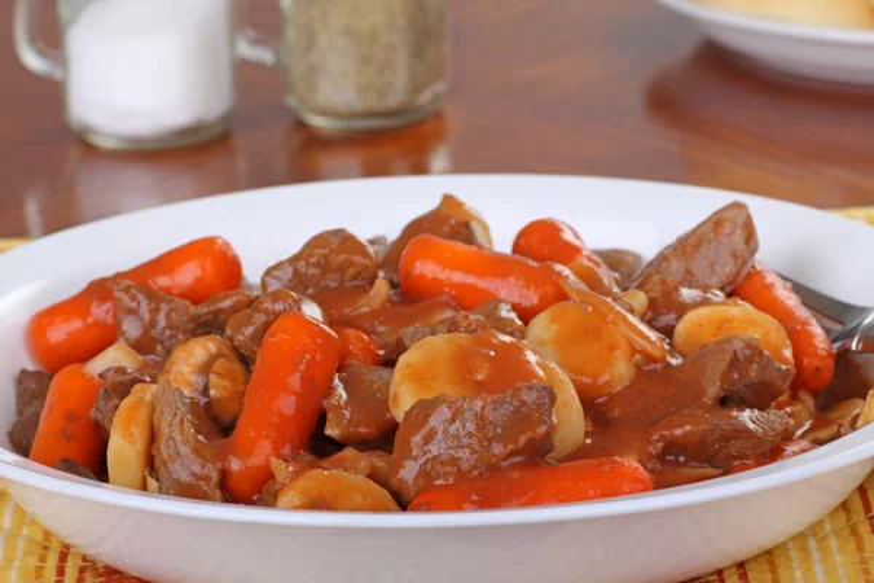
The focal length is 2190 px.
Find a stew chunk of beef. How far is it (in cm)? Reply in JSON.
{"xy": [704, 382], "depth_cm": 51.5}
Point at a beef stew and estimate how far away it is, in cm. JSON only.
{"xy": [440, 370], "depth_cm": 49.9}
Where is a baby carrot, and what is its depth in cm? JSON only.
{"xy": [539, 484], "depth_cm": 47.2}
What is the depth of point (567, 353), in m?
0.52
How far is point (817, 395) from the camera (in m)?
0.56
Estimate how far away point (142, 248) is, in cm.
61.6
